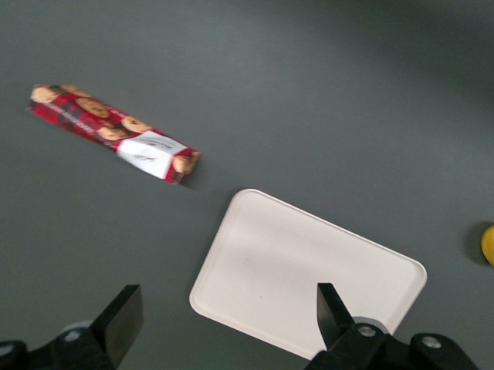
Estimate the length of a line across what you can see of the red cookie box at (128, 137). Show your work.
Actual size: about 24.4 cm
Opposite edges: (33, 89), (191, 170)
Size in pixels = sqrt((191 - 33)^2 + (170 - 89)^2) = 178 px
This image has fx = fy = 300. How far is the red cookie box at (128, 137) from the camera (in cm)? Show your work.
Distance from the camera = focal length * actual size / size in pixels = 300 * 24.4 / 178 = 41.1 cm
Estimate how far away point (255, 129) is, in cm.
49.5
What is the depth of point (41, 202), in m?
0.536
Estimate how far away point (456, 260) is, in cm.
52.9
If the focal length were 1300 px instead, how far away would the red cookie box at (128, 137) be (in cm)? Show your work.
Distance from the camera = focal length * actual size / size in pixels = 1300 * 24.4 / 178 = 178.2 cm
